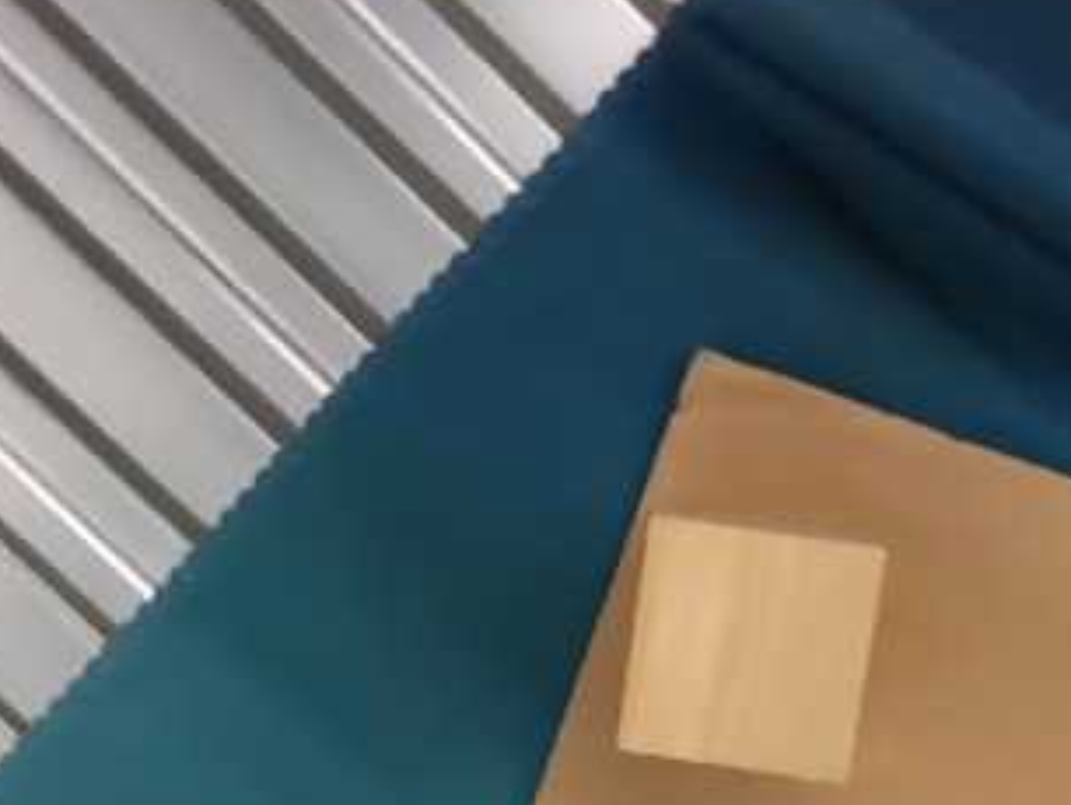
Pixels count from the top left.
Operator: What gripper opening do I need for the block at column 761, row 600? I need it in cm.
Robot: about 5.8 cm
